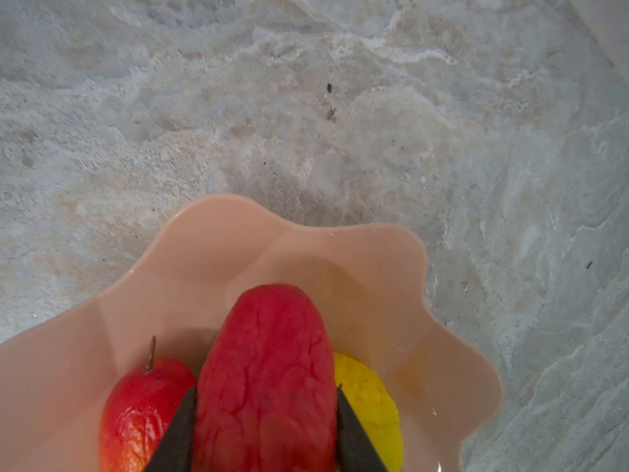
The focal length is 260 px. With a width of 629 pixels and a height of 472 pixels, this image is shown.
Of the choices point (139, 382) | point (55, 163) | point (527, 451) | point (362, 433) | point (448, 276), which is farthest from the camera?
point (527, 451)

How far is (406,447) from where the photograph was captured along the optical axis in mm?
175

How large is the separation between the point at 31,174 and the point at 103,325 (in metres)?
0.09

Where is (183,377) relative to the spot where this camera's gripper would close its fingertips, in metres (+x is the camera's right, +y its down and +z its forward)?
(-0.046, 0.006, 0.020)

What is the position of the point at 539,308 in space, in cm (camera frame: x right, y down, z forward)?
(21.2, 6.6, 28.2)

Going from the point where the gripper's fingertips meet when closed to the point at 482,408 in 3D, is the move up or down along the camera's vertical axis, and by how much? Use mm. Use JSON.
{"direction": "down", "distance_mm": 38}

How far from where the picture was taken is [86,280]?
0.444 ft

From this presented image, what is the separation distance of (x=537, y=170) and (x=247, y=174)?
28.0cm

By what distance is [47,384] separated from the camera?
9.2 centimetres

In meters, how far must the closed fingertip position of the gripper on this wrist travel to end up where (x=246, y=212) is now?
0.07

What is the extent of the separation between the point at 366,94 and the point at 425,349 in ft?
0.57

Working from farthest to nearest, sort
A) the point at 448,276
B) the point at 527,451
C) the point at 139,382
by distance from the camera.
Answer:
the point at 527,451
the point at 448,276
the point at 139,382

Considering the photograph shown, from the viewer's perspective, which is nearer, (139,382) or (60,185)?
(139,382)

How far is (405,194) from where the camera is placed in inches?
8.85

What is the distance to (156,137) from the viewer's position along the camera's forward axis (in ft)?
0.51

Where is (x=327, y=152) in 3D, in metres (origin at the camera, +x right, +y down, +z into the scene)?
(0.008, -0.056, 0.199)

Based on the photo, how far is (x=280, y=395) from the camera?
0.07 metres

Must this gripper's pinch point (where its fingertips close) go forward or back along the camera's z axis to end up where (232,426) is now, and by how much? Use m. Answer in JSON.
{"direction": "back", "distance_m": 0.025}

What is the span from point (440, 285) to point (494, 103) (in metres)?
0.16

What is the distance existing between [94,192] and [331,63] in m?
0.18

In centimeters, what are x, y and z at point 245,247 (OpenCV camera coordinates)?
(-3.6, 0.6, 13.0)

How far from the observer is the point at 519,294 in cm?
27.2

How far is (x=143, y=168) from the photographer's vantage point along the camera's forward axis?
15.0 cm

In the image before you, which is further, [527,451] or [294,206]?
[527,451]

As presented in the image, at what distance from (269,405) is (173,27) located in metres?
0.20

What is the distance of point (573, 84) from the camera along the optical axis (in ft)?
1.02

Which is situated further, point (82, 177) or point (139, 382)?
point (82, 177)
